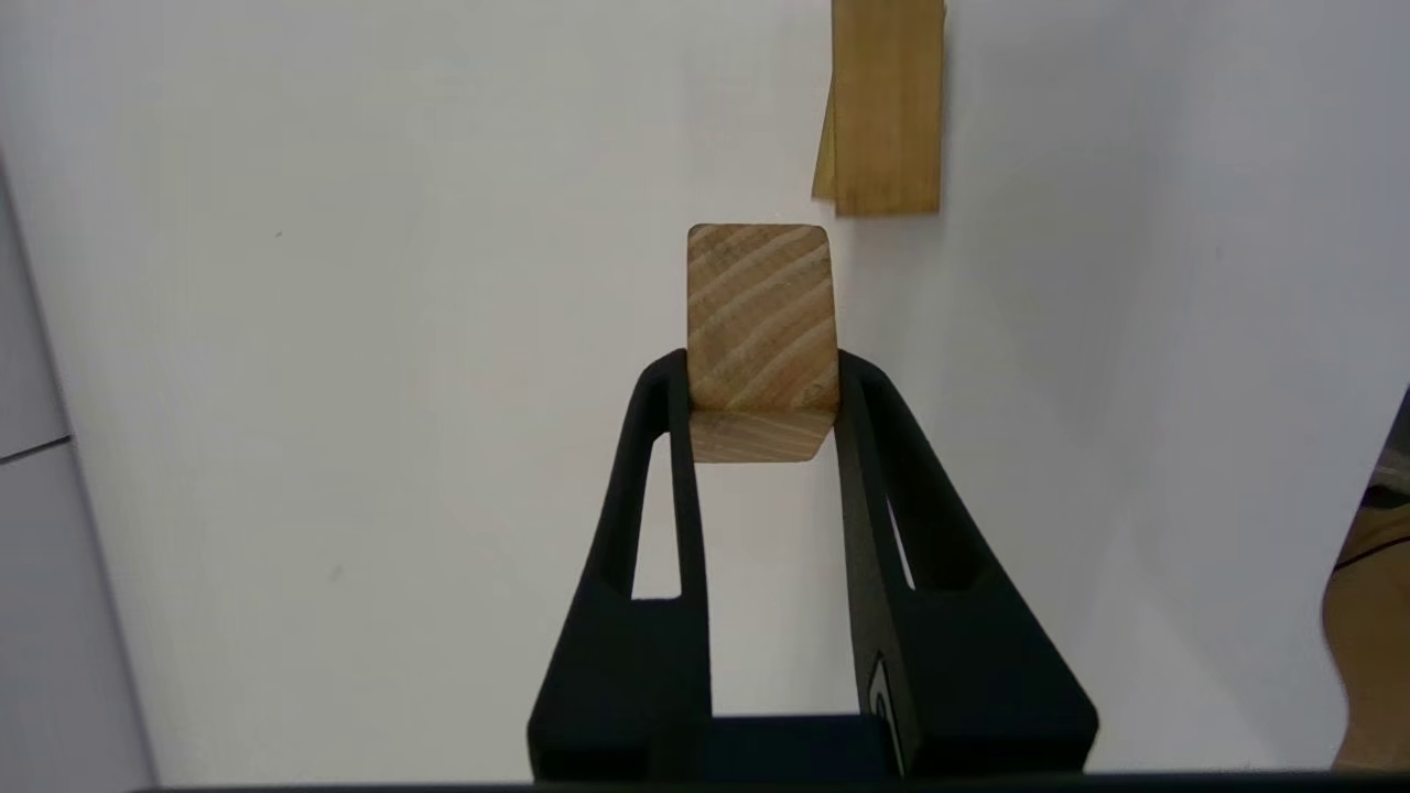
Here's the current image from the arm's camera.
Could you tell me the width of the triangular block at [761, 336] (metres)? Best guess: 0.024 metres.
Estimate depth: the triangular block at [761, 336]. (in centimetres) It's 11.6 centimetres away.
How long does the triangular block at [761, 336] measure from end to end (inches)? Around 1.7 inches, longest side.
